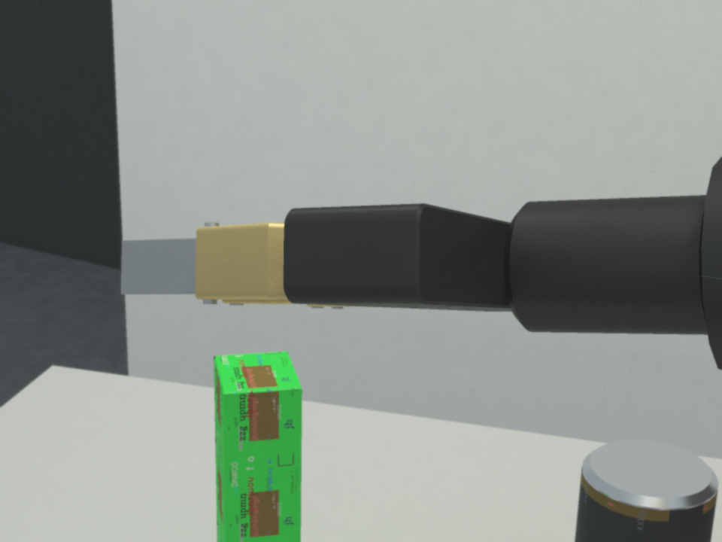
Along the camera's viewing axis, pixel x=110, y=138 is 386 cm out.
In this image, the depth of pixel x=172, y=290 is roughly 41 cm.
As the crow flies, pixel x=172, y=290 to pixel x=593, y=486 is 34 cm.
